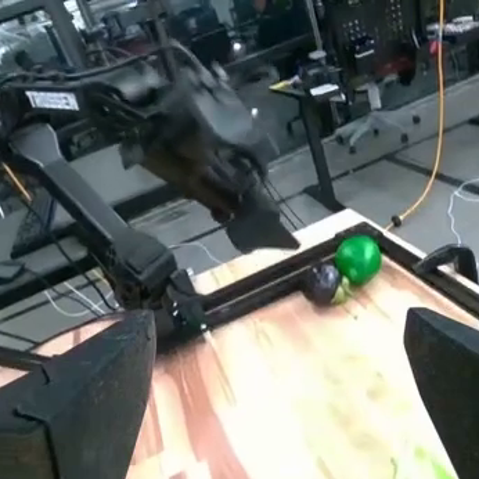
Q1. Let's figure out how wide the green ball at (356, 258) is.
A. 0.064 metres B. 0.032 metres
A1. A. 0.064 metres

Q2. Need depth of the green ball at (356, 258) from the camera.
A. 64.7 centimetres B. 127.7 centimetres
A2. A. 64.7 centimetres

